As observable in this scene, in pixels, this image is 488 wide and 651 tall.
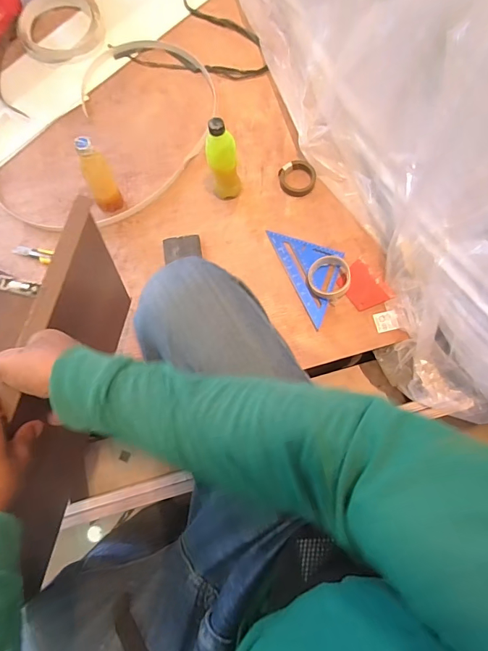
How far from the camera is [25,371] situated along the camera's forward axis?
37.0 cm

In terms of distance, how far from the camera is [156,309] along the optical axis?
42.4 cm

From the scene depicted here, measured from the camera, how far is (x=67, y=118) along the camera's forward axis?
1.007 meters

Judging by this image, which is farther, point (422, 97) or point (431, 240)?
point (431, 240)

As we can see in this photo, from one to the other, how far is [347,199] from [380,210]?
0.080 metres

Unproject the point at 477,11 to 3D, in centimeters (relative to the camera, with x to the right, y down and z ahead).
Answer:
(33.1, -44.5, 58.6)

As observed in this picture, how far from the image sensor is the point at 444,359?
846mm

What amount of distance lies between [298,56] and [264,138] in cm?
19.0

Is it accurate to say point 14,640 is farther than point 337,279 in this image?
No

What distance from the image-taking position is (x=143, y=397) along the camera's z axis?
0.341m

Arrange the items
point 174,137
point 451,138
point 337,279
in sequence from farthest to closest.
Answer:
point 174,137 > point 337,279 > point 451,138

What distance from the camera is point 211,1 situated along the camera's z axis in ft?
3.545

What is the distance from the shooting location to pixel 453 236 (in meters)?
0.756

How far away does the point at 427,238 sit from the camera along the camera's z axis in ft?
2.649

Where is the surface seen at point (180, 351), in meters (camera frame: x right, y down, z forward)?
(-0.064, 0.026, 0.415)

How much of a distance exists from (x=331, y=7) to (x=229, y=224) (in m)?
0.474

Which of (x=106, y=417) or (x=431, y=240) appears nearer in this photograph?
(x=106, y=417)

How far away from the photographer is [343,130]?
95.4 centimetres

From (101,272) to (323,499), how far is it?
439 mm

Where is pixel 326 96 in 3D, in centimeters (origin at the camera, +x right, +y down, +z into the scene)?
(19.0, -52.5, 94.9)

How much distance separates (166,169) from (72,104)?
29.0 cm

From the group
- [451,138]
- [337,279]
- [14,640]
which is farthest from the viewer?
[337,279]

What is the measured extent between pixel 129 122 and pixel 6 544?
37.35 inches
